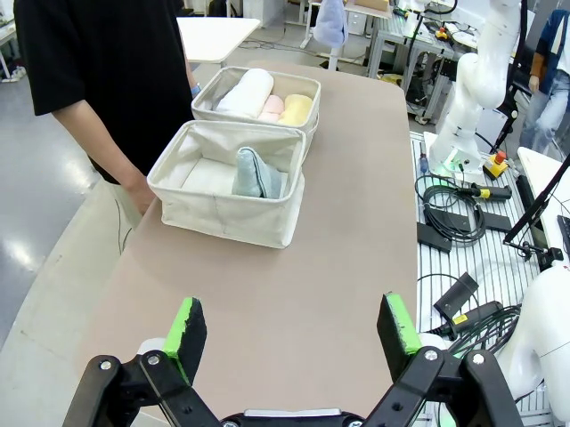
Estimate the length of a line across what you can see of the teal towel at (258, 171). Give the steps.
Physical size: about 6.8 cm
Edge pixels: (256, 196), (260, 157)
Size in pixels = sqrt((260 - 256)^2 + (196 - 157)^2) = 39 px
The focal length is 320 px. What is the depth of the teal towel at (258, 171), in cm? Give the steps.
Distance = focal length * physical size / size in pixels = 320 * 6.8 / 39 = 55.8 cm
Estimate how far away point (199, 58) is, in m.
1.177
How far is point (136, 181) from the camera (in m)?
0.740
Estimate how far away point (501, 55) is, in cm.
67.4
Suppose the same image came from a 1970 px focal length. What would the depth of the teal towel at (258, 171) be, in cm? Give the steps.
Distance = focal length * physical size / size in pixels = 1970 * 6.8 / 39 = 343.5 cm
